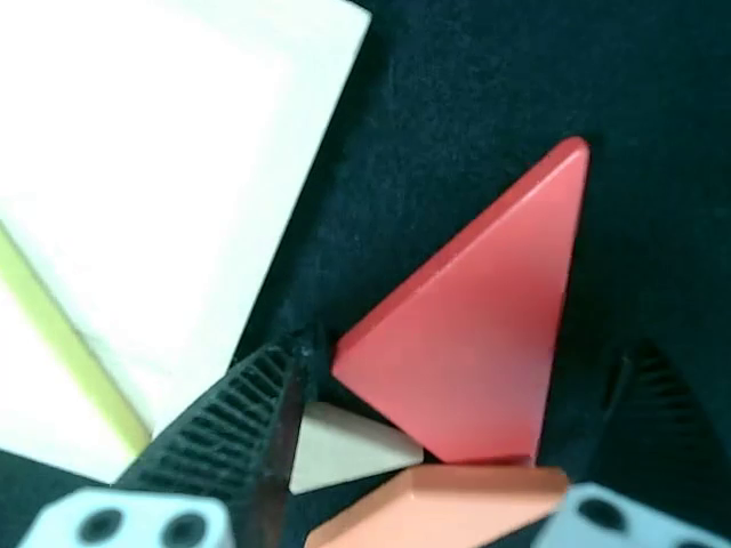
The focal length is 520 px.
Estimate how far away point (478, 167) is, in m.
0.105
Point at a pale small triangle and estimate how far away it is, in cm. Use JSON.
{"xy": [343, 448], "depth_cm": 12.4}
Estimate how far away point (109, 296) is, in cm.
11.6
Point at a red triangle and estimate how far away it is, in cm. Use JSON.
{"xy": [481, 331], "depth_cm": 11.2}
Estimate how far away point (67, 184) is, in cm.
10.6
